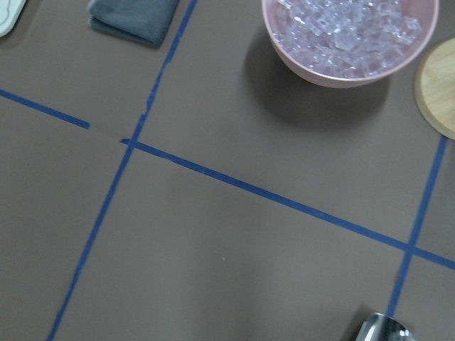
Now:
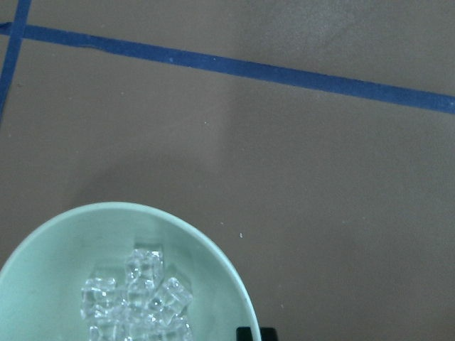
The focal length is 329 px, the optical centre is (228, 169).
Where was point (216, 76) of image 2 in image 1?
[222, 184]
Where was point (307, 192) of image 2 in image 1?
[254, 243]
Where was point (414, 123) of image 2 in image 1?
[304, 220]
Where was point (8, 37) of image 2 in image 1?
[126, 145]
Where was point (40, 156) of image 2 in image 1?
[134, 206]
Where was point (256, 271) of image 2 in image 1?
[226, 275]
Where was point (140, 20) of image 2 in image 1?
[192, 152]
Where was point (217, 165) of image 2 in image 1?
[217, 224]
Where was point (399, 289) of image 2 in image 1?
[287, 292]
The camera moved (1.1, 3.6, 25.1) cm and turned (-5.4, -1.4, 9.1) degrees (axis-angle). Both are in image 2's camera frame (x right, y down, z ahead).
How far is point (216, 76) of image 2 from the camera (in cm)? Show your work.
In image 1: (222, 184)
Lens distortion: small
With the camera's turn undone = (222, 184) rotated by (5.4, 1.4, -9.1) degrees = (230, 153)
Shift in y = 153 - 76 = 77 px
Pixels from centre = 153 - 169 = -16 px
Depth = (focal length * move down - pixels from centre * move ahead) / shift = (329 * 3.6 - (-16) * 25.1) / 77 = (1184.4 - (-401.6)) / 77 = 1586 / 77 = 20.6 cm
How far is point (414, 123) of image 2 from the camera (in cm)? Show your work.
In image 1: (304, 220)
Lens distortion: small
With the camera's turn undone = (304, 220) rotated by (5.4, 1.4, -9.1) degrees = (316, 176)
Shift in x = 316 - 414 = -98 px
Pixels from centre = 316 - 228 = 88 px
Depth = (focal length * move right - pixels from centre * move ahead) / shift = (329 * 1.1 - 88 * 25.1) / (-98) = (361.9 - 2208.8) / (-98) = -1846.9 / (-98) = 18.8 cm
